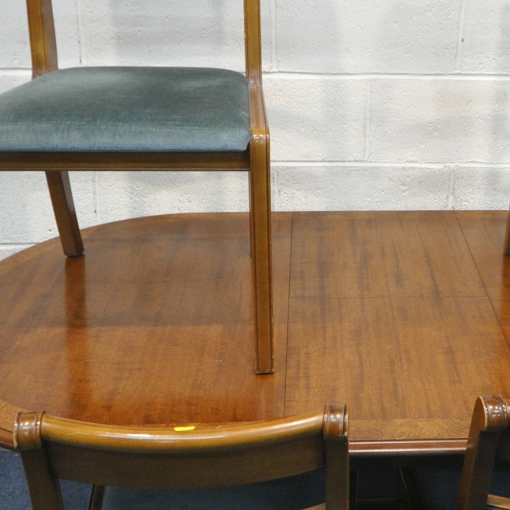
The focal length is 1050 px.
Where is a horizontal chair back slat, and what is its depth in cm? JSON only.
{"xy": [181, 454], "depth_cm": 130.7}
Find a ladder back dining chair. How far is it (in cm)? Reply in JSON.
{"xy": [112, 91], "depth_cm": 181.8}
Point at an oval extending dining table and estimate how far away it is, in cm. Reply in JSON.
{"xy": [368, 332], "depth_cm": 194.7}
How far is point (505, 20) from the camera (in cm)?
244.3
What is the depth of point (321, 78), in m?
2.456
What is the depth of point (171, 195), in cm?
254.3
